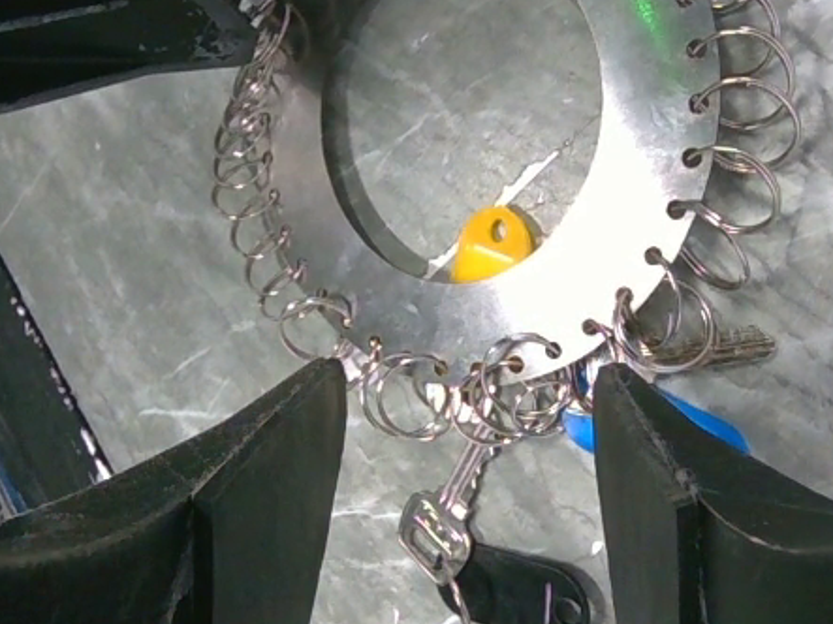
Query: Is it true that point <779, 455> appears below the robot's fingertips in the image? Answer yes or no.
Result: yes
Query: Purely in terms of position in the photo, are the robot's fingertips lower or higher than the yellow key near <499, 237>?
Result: lower
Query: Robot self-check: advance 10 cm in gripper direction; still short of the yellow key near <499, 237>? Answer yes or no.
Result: no
